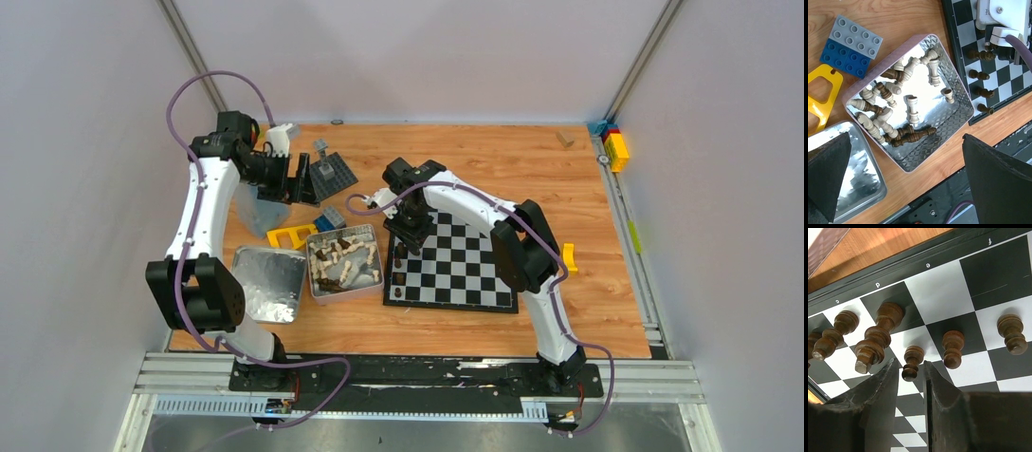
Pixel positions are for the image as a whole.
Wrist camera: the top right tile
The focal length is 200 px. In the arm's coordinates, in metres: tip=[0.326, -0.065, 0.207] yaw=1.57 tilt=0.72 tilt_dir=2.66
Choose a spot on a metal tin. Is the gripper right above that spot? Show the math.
Metal tin: at (968, 109)
Where the gripper would land: (861, 95)
Gap right in the image ≈ 0.196 m
Gap up in the image ≈ -0.035 m
Image right, in the arm's axes = (cos(yaw), sin(yaw)) = (cos(1.57), sin(1.57)) = (0.001, 1.000)
Image up, in the arm's axes = (-sin(yaw), cos(yaw)) = (-1.000, 0.001)
Move = gap right · image right + gap up · image up = 0.196 · (0.001, 1.000) + (-0.035) · (-1.000, 0.001) = (0.035, 0.196) m
Target = tip + move = (0.326, -0.065) + (0.035, 0.196) = (0.361, 0.131) m
Distance to move = √(0.035² + 0.196²) = 0.199 m
Lined up (within 0.02 m)? 0.199 ≥ 0.02, so no
